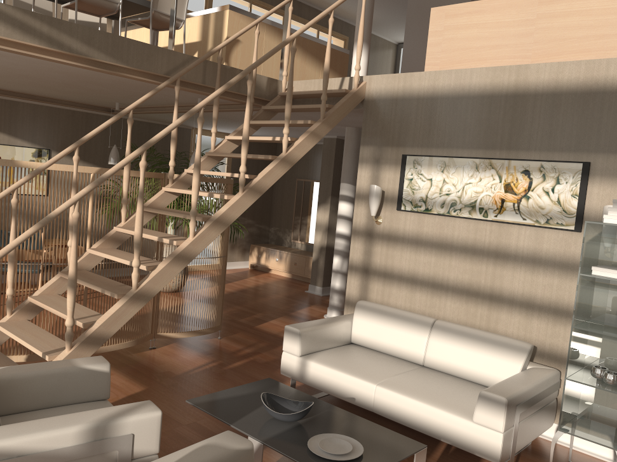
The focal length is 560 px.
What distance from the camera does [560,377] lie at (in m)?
4.01

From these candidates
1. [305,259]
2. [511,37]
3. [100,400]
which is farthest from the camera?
[305,259]

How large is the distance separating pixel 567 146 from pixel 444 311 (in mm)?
1592

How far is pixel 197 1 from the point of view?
899cm

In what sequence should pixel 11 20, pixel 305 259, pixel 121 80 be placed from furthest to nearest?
pixel 305 259 > pixel 121 80 > pixel 11 20

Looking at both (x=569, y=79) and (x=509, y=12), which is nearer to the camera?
(x=569, y=79)

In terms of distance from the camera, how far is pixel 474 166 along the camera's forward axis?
14.6 feet

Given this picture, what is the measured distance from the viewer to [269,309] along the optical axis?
7.30 m

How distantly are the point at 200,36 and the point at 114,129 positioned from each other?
2257 mm

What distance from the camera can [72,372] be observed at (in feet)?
9.90

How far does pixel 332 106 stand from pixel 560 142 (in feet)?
6.26

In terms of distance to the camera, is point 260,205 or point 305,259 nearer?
point 305,259

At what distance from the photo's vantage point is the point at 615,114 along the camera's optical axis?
3.77 meters

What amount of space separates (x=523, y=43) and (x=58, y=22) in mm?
3520

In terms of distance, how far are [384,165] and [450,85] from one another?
0.88m

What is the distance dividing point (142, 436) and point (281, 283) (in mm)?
6645

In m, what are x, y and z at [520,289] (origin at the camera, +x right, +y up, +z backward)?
(1.59, -0.44, -4.21)

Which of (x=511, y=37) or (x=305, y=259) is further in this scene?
(x=305, y=259)

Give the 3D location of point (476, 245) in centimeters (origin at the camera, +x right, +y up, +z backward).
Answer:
(133, -12, -444)

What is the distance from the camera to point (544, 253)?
161 inches

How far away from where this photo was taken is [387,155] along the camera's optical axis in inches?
197

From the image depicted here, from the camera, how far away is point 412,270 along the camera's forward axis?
484cm

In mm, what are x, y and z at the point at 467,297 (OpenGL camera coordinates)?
(1274, -530, -4492)
